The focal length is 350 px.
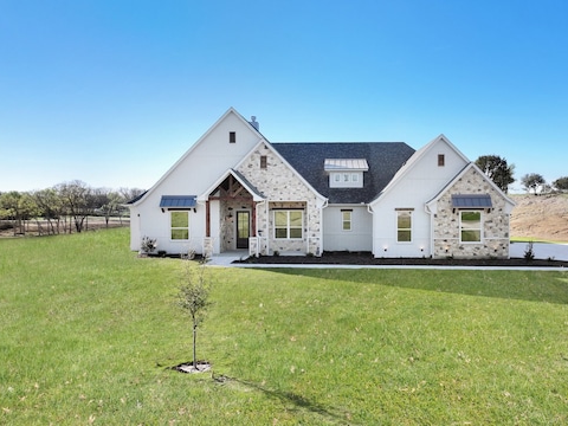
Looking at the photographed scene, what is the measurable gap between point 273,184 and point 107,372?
1419cm

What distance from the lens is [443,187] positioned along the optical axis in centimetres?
1824

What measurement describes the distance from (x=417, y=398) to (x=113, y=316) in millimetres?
8780

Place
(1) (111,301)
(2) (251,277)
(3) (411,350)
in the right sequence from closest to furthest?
(3) (411,350) < (1) (111,301) < (2) (251,277)

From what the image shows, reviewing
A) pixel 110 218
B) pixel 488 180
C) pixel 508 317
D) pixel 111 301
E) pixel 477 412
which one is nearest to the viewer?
pixel 477 412

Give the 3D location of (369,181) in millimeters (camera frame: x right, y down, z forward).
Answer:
(5591, -2024, 22007)

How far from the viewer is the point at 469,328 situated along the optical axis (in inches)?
336

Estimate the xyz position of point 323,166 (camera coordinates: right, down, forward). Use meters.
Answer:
(2.73, -3.13, 23.20)

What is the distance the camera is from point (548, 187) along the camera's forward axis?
59.2m

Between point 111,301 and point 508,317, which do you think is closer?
point 508,317

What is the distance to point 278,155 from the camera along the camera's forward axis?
2000 cm

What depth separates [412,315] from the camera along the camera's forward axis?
963cm

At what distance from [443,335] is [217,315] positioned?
6.27 m

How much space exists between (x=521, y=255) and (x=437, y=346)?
624 inches

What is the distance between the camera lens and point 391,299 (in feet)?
36.5

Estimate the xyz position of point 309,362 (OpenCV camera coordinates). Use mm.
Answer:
(549, 3085, 7162)

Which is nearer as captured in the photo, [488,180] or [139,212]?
[488,180]

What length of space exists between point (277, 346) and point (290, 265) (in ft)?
30.1

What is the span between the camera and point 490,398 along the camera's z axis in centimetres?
551

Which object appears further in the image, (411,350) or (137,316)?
(137,316)

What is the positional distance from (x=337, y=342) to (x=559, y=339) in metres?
5.27

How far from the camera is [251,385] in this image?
6.39 meters

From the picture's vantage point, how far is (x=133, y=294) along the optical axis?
42.4ft
